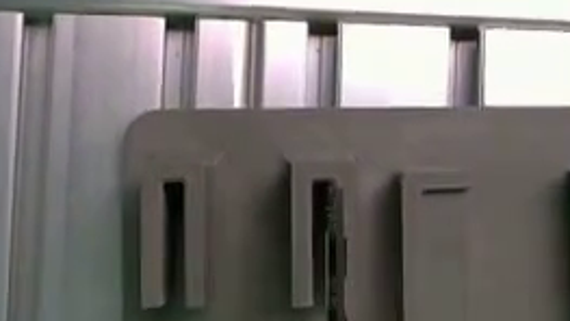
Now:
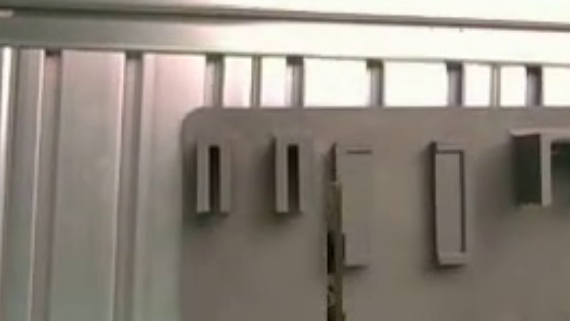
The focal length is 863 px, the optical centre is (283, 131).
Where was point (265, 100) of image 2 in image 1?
[270, 97]
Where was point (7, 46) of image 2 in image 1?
out of view
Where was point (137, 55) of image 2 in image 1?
[45, 18]
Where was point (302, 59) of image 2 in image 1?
[336, 24]
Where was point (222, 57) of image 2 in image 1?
[194, 21]
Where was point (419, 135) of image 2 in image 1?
[547, 159]
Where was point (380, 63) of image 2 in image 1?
[474, 31]
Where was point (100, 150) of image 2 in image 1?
out of view
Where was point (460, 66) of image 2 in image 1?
out of view
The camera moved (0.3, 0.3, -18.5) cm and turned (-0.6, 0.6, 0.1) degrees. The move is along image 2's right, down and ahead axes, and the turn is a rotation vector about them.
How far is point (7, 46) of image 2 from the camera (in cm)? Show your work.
Same point in image 1: out of view, so can't triangulate
Estimated depth ≈ 42.1 cm
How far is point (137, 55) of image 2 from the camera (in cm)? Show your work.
Same point in image 1: (45, 18)
Lens distortion: small
Without the rotation = (45, 18) rotated by (0.6, -0.6, -0.1) degrees = (35, 9)
Disparity in x = 35 − 137 = -102 px
Pixels from centre = 35 − 283 = -248 px
Depth = (focal length × move right − pixels from centre × move ahead) / disparity = (863 × 0.3 − (-248) × (-18.5)) / (-102) = (258.9 − 4588) / (-102) = -4329.1 / (-102) = 42.4 cm
